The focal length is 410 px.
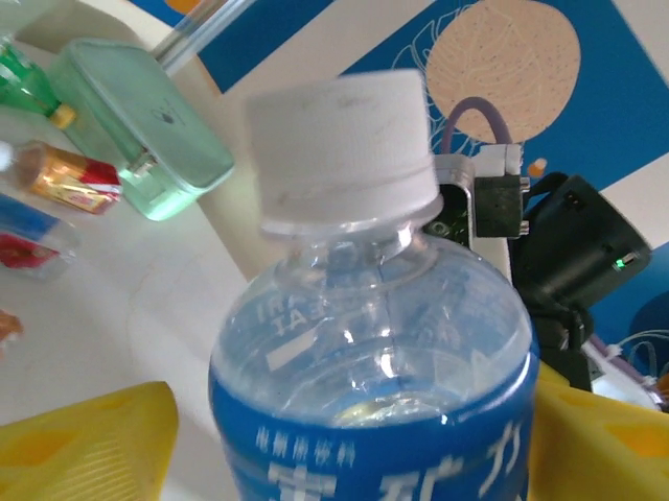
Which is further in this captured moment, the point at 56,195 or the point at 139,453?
the point at 56,195

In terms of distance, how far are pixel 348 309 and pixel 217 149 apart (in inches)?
28.26

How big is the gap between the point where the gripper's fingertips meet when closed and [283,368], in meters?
0.03

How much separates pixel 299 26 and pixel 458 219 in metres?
0.73

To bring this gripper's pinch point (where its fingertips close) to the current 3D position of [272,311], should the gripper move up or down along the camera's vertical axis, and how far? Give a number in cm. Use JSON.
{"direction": "up", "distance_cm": 2.4}

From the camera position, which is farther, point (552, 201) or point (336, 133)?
point (552, 201)

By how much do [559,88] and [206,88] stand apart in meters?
0.64

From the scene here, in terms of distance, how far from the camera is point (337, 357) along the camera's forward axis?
0.208 feet

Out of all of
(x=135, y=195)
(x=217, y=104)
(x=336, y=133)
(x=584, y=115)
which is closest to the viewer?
(x=336, y=133)

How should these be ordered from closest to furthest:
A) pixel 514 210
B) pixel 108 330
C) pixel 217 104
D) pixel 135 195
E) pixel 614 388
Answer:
pixel 514 210 < pixel 614 388 < pixel 108 330 < pixel 135 195 < pixel 217 104

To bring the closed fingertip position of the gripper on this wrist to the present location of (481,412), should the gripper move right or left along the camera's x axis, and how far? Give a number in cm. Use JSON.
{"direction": "right", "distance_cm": 2.0}

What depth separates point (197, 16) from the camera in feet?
2.50

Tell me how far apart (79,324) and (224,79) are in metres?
0.56

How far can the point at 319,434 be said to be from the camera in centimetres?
5.8

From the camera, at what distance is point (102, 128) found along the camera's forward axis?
1.761ft

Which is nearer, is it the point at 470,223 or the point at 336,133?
the point at 336,133

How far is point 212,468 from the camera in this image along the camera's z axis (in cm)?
46.1

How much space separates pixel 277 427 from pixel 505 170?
0.12m

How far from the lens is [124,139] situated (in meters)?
0.54

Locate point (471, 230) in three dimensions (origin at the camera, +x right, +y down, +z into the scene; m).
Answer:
(0.051, -0.007, 0.153)

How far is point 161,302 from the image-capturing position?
21.11 inches

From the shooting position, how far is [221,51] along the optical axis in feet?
2.59

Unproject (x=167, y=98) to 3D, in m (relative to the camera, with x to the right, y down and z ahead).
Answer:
(-0.275, -0.249, 0.671)

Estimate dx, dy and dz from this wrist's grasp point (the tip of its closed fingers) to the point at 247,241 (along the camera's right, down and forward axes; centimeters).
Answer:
(-17.7, -5.2, 73.0)

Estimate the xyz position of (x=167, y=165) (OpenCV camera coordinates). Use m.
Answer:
(-0.230, -0.116, 0.562)

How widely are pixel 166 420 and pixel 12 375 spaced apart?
1.150 ft

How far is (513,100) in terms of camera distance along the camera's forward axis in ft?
2.21
